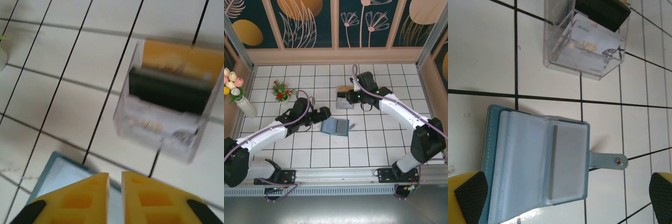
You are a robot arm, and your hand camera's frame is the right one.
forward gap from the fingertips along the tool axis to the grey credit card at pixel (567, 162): 4.2 in
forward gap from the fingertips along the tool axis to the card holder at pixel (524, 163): 2.8 in
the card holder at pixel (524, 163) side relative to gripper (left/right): Left
